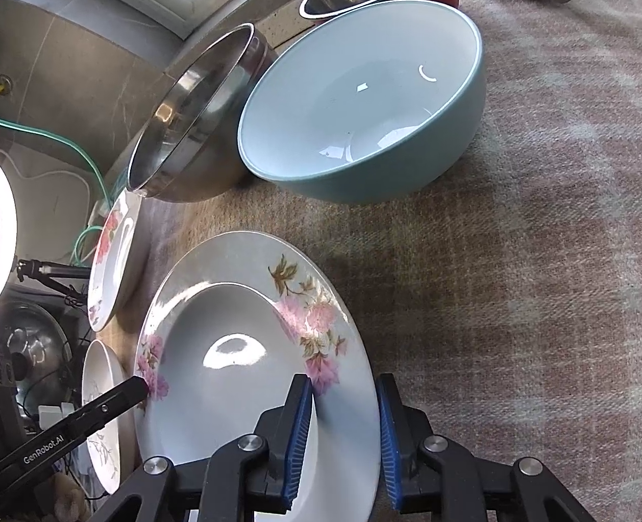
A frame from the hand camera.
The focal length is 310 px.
Prompt: At what distance from the camera does the pale teal bowl located at (365, 100) appear?
Response: 5.5 inches.

Prompt: Is the gap between the camera and the point at (169, 403) smaller than 14 inches?
Response: Yes.

Prompt: Please tell me whether the point at (567, 111) or the point at (127, 87) is farther from the camera.
Response: Farther: the point at (127, 87)

Prompt: Estimate the distance between the camera and the point at (208, 354).
Response: Close to 7.2 inches.

Prompt: Measured from the camera, is the point at (184, 345) farther than the point at (546, 301)?
Response: Yes.

Prompt: Please report the distance between the lens and the point at (208, 189).
Response: The camera is 7.6 inches from the point at (208, 189).

Prompt: Measure the point at (208, 354) to the point at (169, 403), straight line.
Response: That's roughly 2.2 inches.

